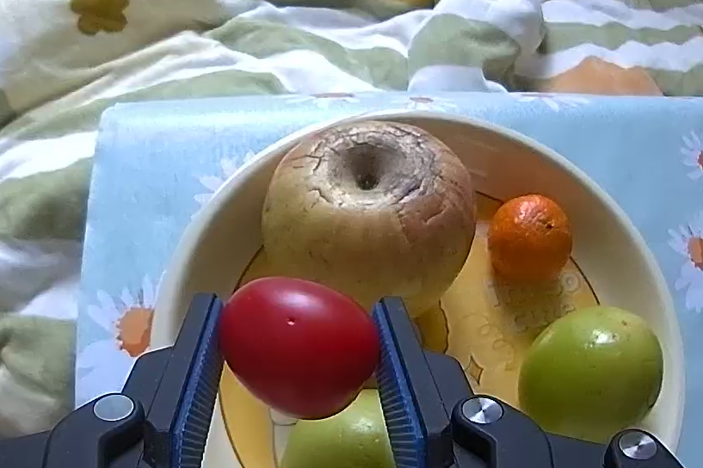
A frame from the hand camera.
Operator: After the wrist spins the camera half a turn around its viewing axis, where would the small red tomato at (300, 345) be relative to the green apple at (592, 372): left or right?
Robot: Right.
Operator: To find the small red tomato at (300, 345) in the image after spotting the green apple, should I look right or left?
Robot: Left.
